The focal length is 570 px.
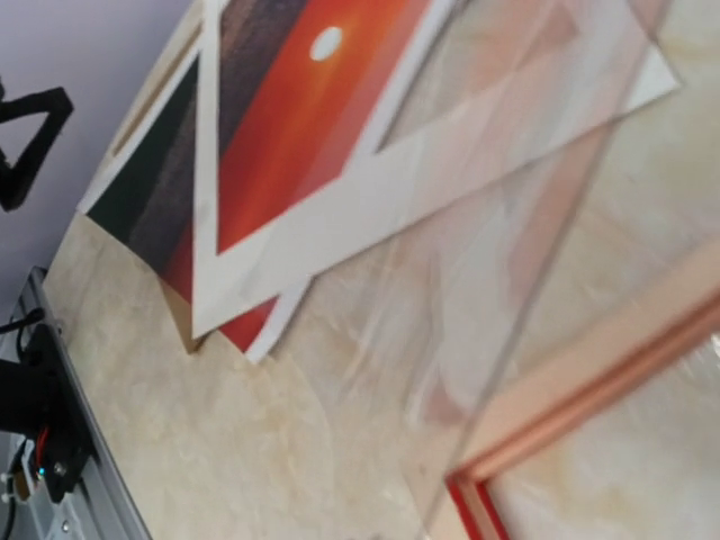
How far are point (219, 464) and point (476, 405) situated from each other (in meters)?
0.165

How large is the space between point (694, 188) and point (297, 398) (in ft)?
0.686

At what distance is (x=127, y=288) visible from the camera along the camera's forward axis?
452mm

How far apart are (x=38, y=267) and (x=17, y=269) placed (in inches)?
1.01

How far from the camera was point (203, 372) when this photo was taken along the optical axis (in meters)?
0.352

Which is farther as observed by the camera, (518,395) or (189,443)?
(189,443)

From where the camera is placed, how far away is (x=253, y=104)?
0.405m

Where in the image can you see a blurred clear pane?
(529, 225)

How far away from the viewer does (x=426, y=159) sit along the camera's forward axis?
0.282m

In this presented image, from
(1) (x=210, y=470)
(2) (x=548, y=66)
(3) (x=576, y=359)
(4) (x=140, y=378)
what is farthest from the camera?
(4) (x=140, y=378)

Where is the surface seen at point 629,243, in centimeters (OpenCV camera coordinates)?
(10.5, -1.0, 20.7)

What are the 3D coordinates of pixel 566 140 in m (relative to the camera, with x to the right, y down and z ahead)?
(0.092, -0.056, 0.236)

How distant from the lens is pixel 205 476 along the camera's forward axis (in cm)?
32.2

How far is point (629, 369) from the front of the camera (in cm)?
18.8

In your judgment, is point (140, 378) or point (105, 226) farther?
point (105, 226)

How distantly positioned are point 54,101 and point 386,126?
19.4 cm

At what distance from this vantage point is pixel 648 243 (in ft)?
0.661

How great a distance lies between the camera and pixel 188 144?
44.8 centimetres
